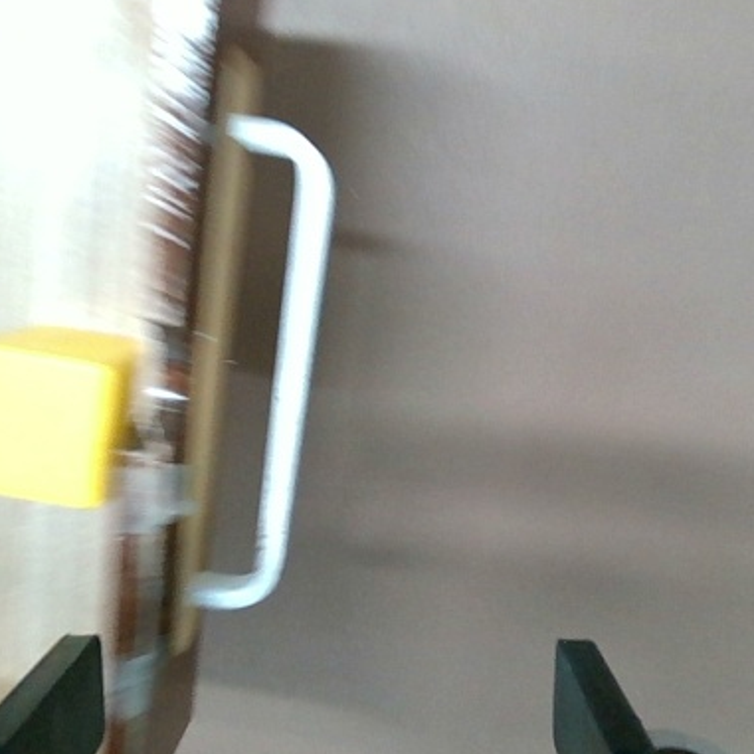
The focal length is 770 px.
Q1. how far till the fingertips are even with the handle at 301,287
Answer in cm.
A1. 9.2

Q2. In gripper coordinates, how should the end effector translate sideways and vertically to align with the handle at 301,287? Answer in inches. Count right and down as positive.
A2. [-0.6, -3.1]

